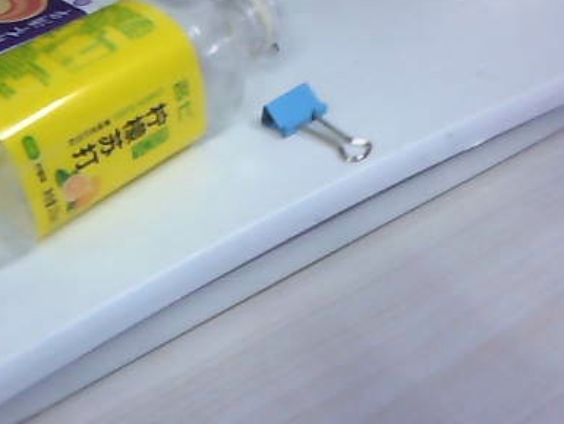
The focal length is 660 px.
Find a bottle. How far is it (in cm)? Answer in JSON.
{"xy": [8, 145], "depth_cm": 21.4}
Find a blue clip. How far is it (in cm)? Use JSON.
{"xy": [290, 112], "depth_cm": 28.5}
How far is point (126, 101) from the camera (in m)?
0.24
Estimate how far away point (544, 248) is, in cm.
29.9
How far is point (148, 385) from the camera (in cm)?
26.6
